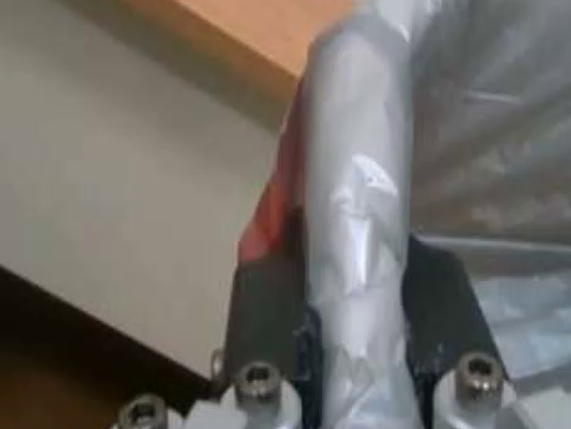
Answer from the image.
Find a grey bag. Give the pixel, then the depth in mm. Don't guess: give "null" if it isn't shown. <566, 117>, 173 mm
